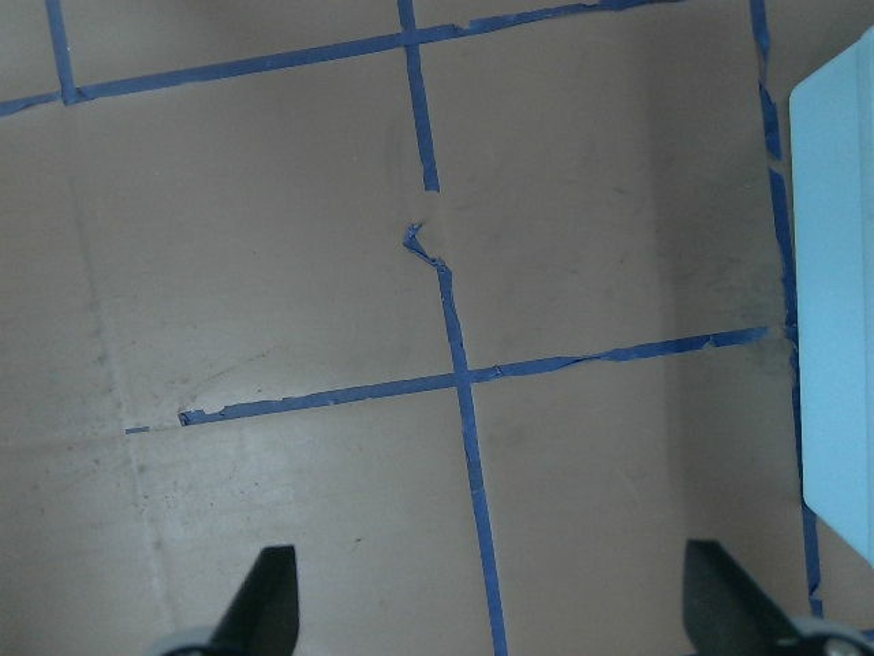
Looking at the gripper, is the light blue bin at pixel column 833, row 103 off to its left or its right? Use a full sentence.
The side of the gripper that the light blue bin at pixel column 833, row 103 is on is the right.
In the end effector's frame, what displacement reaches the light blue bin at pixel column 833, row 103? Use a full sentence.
Using the gripper's own axes, the move from the fingertips to the light blue bin at pixel column 833, row 103 is 23.0 cm to the right, 17.5 cm up and 24.3 cm forward.
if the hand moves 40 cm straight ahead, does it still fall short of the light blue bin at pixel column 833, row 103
No.
